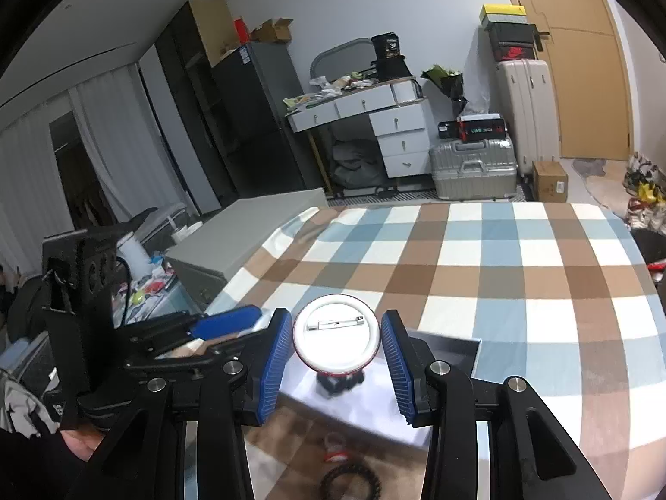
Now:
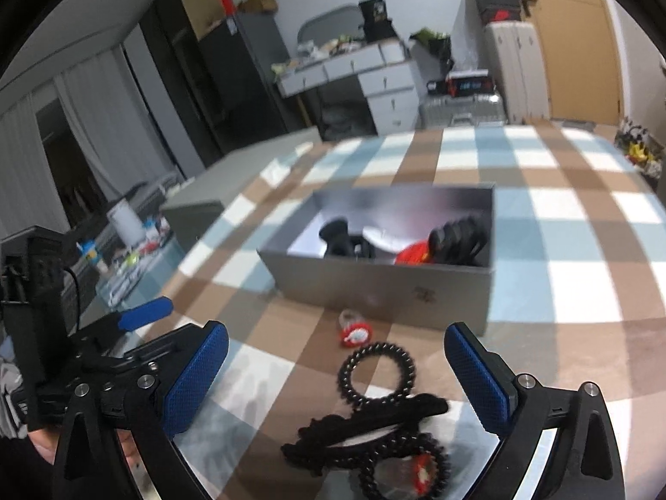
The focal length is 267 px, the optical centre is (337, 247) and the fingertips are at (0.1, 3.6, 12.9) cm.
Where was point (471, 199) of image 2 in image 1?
[458, 347]
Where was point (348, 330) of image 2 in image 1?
[331, 454]
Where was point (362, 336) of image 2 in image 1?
[342, 458]
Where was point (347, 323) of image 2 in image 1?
[330, 446]
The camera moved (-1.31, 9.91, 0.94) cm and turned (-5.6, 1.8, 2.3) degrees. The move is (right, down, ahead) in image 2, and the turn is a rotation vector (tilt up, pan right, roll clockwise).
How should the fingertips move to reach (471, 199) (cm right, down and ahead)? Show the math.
Same point in image 1: (458, 347)
Lens distortion: too large to triangulate
Depth ≈ 19.7 cm
Right of the camera ≈ 11.0 cm
Down from the camera ≈ -4.0 cm
From the fingertips = (right, down, depth) − fingertips = (11.0, -4.0, 19.7) − (0.1, 3.6, 12.9) = (10.9, -7.6, 6.8) cm
Between the fingers? no
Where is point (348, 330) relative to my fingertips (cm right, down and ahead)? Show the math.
Same point in image 1: (331, 454)
Lens distortion: too large to triangulate
Depth ≈ 18.3 cm
Right of the camera ≈ 0.8 cm
Down from the camera ≈ 5.9 cm
From the fingertips = (right, down, depth) − fingertips = (0.8, 5.9, 18.3) − (0.1, 3.6, 12.9) = (0.7, 2.3, 5.4) cm
Between the fingers? no
